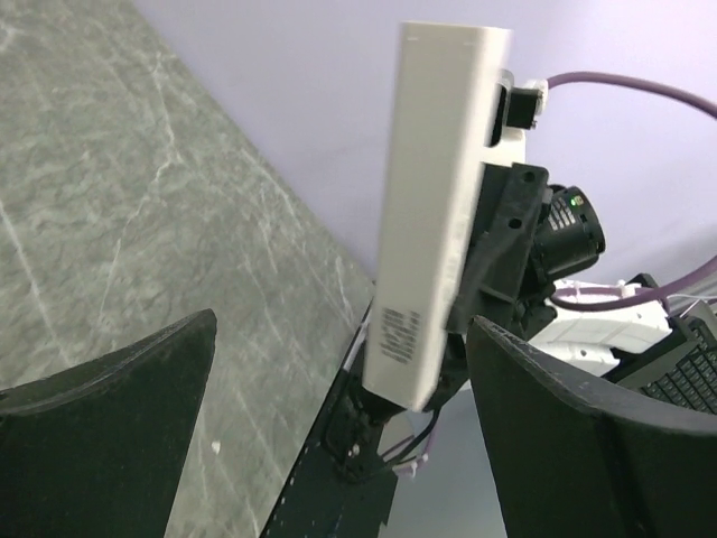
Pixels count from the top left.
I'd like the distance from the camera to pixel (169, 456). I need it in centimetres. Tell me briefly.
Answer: From the lens, pixel (169, 456) is about 11.4 centimetres away.
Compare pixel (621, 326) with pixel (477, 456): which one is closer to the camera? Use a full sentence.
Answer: Comparing pixel (621, 326) with pixel (477, 456), the nearer to the camera is pixel (621, 326).
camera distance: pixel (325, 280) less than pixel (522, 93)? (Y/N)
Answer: N.
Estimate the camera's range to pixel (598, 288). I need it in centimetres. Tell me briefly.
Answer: The z-distance from the camera to pixel (598, 288) is 43.6 centimetres.
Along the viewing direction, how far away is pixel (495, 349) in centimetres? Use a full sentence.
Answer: The distance between the camera and pixel (495, 349) comes out to 11.7 centimetres.
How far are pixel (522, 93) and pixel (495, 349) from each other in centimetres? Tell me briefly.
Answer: Pixel (522, 93) and pixel (495, 349) sit about 20.3 centimetres from each other.
